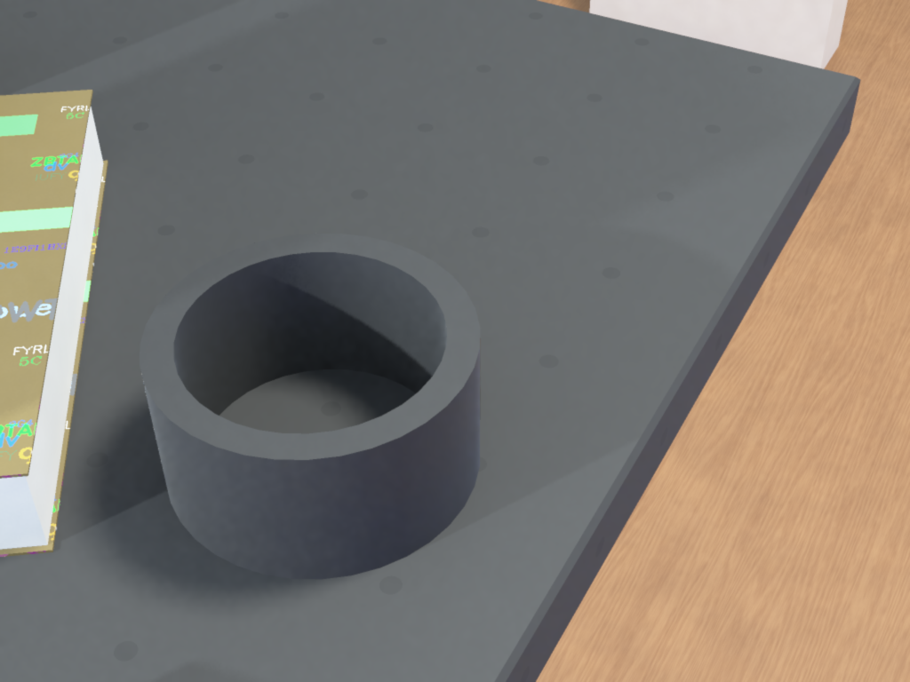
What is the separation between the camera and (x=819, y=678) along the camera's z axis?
1.25 metres

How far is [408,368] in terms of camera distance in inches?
16.85

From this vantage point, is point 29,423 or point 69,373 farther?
point 69,373

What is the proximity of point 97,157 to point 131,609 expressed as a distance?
0.685 feet

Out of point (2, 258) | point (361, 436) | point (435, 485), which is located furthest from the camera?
point (2, 258)

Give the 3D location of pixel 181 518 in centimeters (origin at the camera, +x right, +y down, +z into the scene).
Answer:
(-7.8, 5.1, 39.1)

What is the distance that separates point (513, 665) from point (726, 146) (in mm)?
255

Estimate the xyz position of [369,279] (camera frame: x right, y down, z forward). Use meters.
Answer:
(-0.026, -0.019, 0.412)

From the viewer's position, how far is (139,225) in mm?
500

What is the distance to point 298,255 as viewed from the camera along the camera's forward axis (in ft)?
1.34

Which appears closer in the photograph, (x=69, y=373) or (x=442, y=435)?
(x=442, y=435)

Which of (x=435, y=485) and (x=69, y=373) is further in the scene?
(x=69, y=373)

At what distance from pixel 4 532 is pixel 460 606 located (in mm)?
129

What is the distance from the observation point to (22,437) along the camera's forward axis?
37.4 cm

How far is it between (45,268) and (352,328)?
0.322 feet

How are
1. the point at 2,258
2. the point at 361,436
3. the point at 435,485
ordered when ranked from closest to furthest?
the point at 361,436
the point at 435,485
the point at 2,258

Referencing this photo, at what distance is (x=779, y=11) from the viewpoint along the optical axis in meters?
2.00

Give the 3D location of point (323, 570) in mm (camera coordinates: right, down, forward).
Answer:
(-36, 63, 375)

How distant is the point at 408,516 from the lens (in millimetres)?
373

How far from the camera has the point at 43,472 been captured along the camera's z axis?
0.39m

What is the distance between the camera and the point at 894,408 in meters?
1.51

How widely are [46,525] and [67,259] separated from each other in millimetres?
98

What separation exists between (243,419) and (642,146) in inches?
8.02
